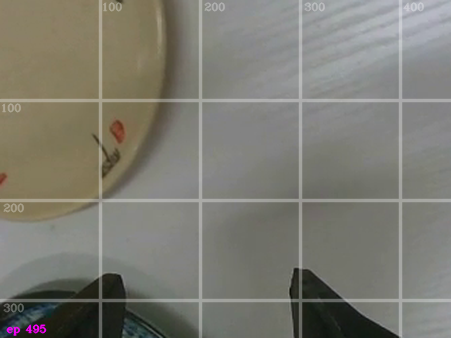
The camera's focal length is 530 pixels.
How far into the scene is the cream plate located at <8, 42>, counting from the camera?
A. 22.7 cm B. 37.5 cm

A.

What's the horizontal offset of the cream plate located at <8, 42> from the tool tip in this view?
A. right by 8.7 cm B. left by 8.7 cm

B.

